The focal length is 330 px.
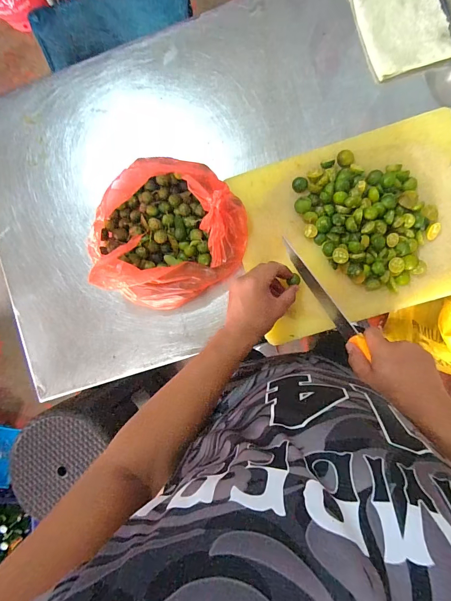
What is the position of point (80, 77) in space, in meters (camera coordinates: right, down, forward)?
(-0.269, -0.415, 0.606)

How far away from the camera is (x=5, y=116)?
610mm

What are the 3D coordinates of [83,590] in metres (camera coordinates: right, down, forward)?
(-0.066, 0.136, 0.153)

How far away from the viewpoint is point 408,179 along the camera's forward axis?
20.77 inches

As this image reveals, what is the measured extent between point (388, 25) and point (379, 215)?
330 mm

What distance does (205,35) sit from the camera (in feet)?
1.959

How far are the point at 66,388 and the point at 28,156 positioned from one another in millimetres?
446

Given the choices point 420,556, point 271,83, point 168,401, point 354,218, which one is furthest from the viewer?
point 271,83

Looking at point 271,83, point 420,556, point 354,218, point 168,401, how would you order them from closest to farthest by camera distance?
point 420,556 → point 168,401 → point 354,218 → point 271,83

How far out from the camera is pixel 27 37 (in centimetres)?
131.6

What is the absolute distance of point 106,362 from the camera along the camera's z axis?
61.7 cm

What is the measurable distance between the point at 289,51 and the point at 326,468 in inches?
26.04

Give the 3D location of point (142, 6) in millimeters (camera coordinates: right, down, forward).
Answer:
(-257, -915, 1013)

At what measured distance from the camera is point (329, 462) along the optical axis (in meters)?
0.230

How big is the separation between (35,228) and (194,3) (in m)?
1.319

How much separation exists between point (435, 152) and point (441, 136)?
2.4 centimetres

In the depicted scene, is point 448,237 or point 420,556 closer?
point 420,556

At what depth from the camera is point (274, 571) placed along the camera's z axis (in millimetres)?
152

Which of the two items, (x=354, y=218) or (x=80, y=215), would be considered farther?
(x=80, y=215)

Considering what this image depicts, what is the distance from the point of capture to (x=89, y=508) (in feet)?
1.025

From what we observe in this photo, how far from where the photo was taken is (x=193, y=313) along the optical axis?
60.1 cm

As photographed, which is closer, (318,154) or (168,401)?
(168,401)

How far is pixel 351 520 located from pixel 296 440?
64 millimetres
